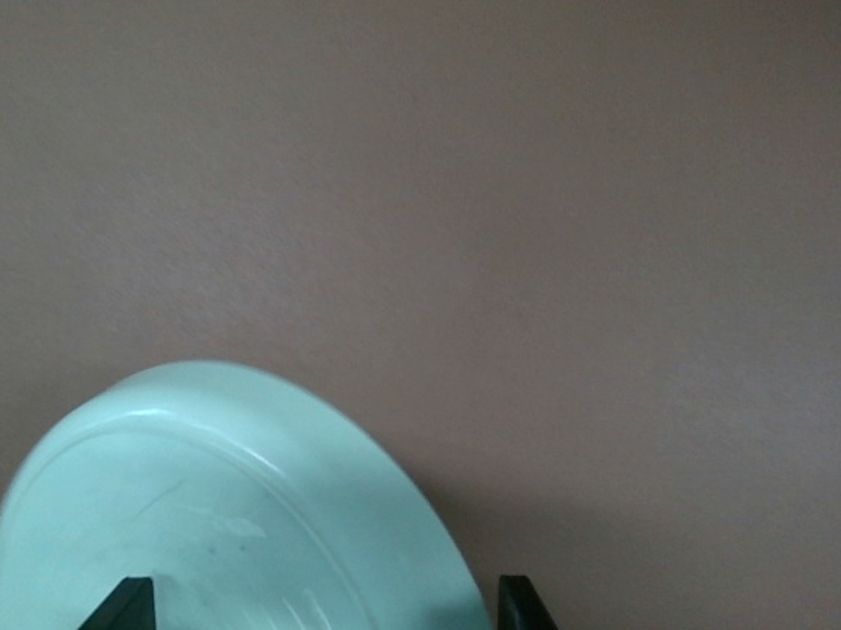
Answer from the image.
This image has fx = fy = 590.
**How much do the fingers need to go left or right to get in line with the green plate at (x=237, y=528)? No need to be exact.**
2 cm left.

